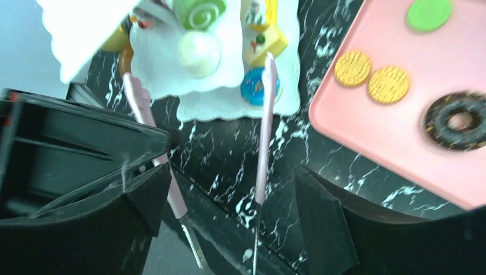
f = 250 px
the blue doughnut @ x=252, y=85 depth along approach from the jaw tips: 23.6 cm
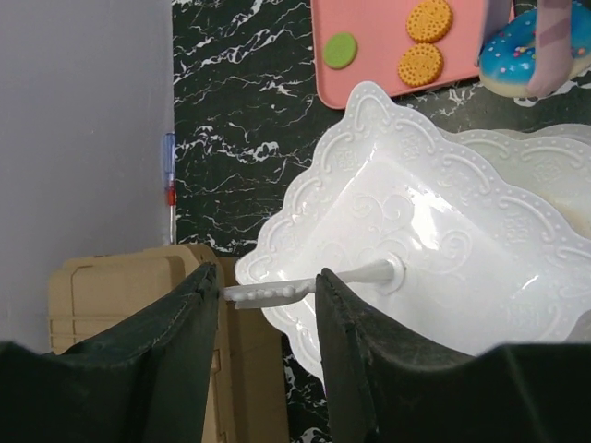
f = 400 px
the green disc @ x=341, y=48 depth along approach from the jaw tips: 40.6 cm
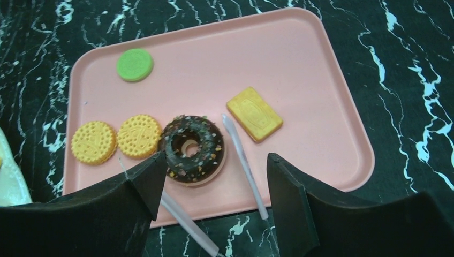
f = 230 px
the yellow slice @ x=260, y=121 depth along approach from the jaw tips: 7.8 cm
